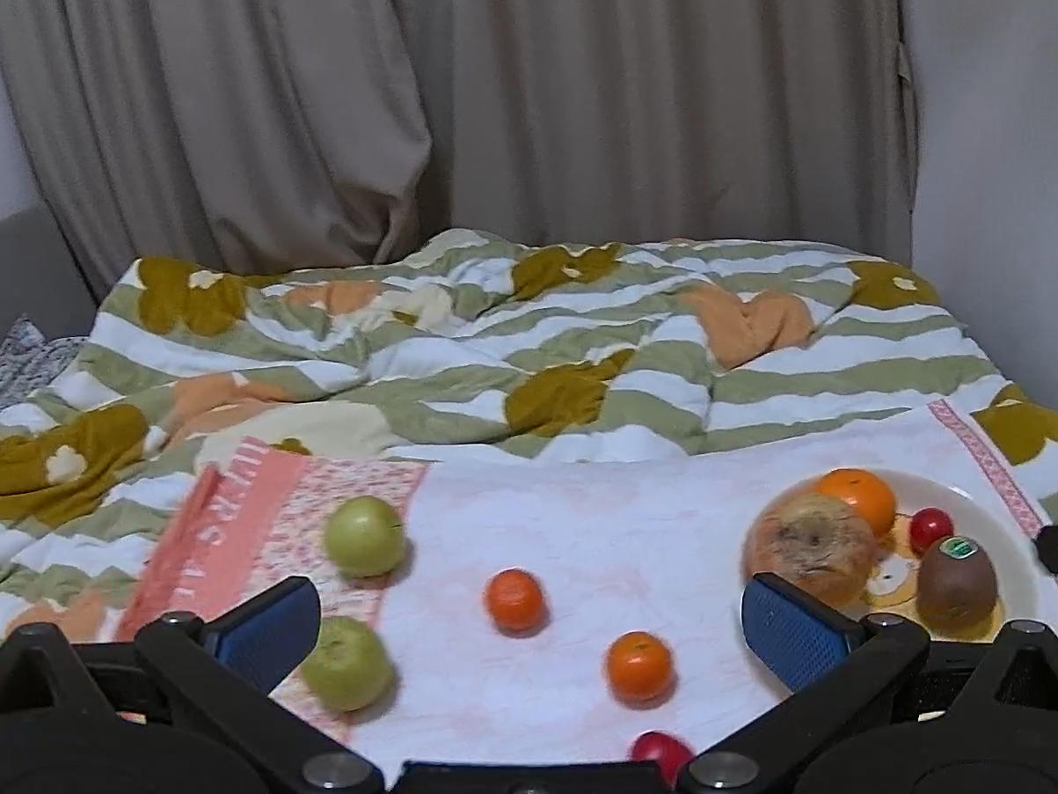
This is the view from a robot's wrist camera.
Check whether the width of the large orange @ 515,602 is under 18 mm. Write 1 for yes and 0 for no.
0

The striped quilt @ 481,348 is how far from the camera? Tell me briefly.
Somewhere near 1082 mm.

From this vantage point, how far off is the large orange @ 515,602? Tell me briefly.
374 mm or so.

